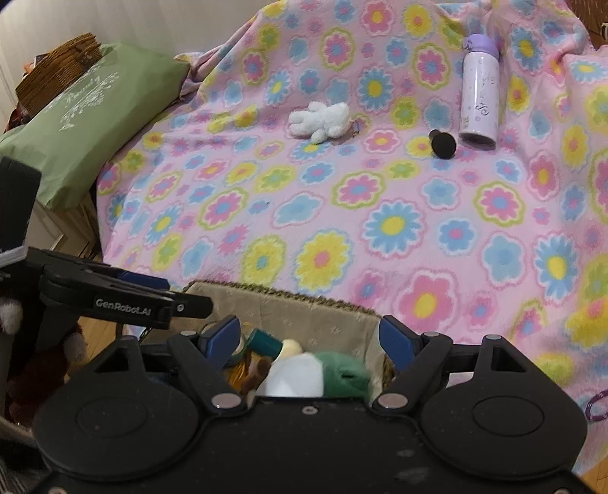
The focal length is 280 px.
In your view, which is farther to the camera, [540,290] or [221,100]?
[221,100]

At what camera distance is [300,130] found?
0.463 metres

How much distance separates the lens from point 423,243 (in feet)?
0.886

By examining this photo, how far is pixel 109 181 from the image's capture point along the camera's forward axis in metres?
0.451

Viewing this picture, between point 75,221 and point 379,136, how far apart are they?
1787 mm

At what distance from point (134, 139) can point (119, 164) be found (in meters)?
0.073

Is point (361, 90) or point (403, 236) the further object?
point (361, 90)

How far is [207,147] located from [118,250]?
0.263 m

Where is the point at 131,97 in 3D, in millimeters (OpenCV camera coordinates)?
(-386, -332, 451)

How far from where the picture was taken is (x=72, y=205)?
0.401 metres

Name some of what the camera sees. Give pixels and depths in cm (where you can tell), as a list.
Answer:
- green pillow (95, 125): 40.4 cm
- wicker basket (56, 72)
- white-and-green soft toy (315, 374): 16.5 cm

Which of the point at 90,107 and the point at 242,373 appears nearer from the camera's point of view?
the point at 242,373

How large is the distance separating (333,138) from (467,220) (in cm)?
27.4

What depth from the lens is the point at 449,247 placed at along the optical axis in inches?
10.21

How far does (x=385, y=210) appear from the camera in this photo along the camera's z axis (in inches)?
12.26

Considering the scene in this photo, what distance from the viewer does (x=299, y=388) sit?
0.159 meters

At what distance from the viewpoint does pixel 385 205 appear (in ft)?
1.039

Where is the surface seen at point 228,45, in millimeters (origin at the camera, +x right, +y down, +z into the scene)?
(-178, -449, 476)
